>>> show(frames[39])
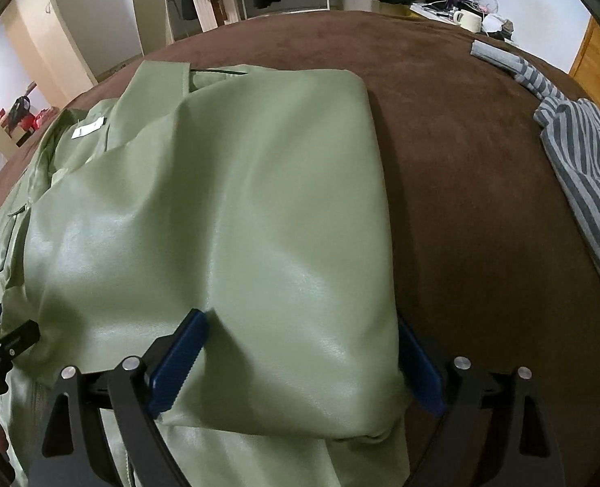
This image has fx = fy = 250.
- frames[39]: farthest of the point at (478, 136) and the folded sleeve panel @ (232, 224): point at (478, 136)
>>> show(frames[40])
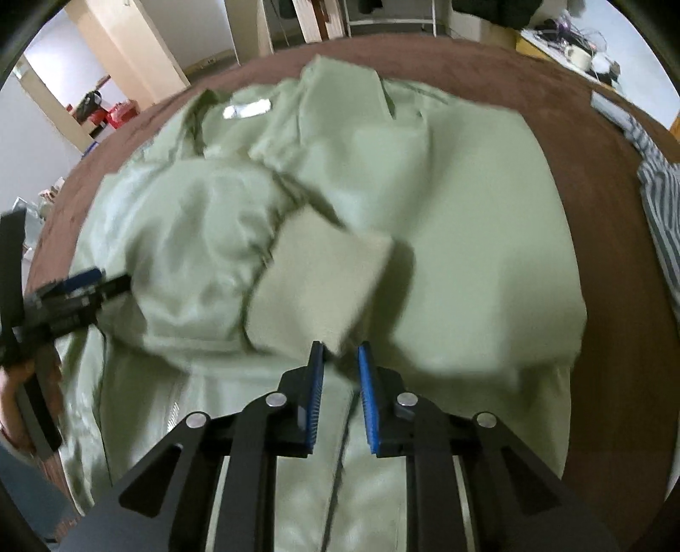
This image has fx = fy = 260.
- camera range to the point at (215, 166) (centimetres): 16.6
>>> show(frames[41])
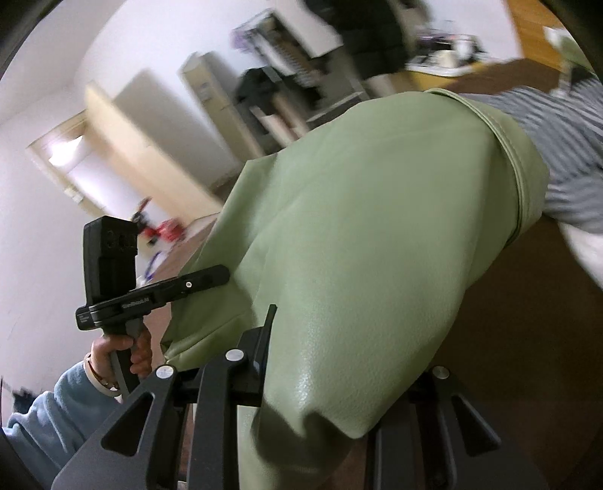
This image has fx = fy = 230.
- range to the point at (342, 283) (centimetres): 7.8
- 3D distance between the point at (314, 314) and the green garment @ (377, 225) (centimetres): 3.9
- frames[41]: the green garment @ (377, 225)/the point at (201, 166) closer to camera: green garment @ (377, 225)
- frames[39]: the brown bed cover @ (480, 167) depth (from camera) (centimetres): 13.9
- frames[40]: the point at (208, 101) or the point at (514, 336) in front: point at (514, 336)
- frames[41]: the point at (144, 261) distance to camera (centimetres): 174.8
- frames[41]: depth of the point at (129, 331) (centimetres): 17.8
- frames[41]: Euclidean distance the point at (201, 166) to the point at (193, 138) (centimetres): 33.8
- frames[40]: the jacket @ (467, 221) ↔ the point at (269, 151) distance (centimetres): 16.6
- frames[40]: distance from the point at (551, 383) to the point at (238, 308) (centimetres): 20.0
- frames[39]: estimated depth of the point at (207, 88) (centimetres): 12.3
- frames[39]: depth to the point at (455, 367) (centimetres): 6.3
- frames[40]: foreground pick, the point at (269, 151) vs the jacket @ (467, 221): jacket @ (467, 221)
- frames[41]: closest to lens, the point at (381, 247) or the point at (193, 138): point at (381, 247)
